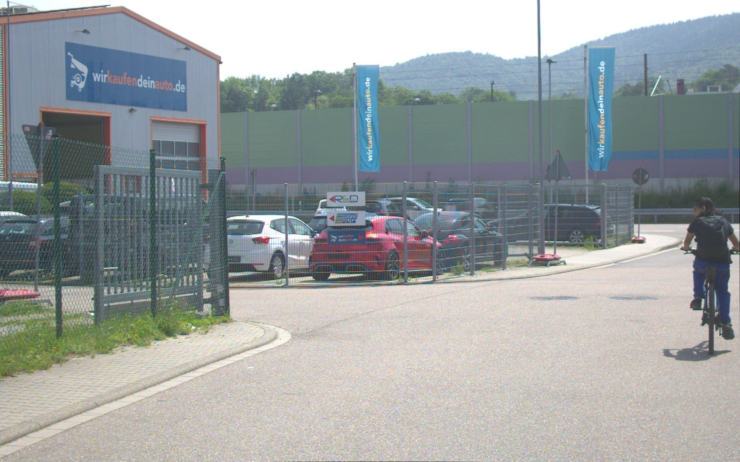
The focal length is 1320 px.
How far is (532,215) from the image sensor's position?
3382cm

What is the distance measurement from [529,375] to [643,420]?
7.66 ft

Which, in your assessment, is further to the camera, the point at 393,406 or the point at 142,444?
the point at 393,406

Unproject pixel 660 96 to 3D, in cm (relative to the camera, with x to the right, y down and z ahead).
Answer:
(1622, -718, 7318)

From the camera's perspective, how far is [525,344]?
14495 millimetres

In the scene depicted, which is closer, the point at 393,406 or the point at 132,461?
the point at 132,461

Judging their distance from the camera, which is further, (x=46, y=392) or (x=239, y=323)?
(x=239, y=323)

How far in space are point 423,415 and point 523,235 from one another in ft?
78.3

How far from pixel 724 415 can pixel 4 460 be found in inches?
203

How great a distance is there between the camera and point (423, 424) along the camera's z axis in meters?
9.29

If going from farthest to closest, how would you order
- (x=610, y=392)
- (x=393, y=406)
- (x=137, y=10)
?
(x=137, y=10)
(x=610, y=392)
(x=393, y=406)

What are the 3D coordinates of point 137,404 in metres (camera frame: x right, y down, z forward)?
(-1.70, 1.32, 9.80)

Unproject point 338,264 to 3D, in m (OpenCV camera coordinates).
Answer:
(-0.60, 0.80, 27.77)

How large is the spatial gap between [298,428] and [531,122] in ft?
225

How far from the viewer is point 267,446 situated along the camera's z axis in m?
8.23

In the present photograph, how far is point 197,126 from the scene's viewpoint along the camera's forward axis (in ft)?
180

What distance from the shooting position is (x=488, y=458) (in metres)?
7.95

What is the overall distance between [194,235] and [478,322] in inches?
150

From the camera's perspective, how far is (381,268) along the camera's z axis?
27650mm

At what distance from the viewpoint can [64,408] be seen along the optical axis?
9305 millimetres

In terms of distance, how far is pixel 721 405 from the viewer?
10130 millimetres

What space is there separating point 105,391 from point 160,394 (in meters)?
0.43

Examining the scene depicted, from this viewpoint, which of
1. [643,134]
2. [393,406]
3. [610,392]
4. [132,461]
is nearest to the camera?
[132,461]
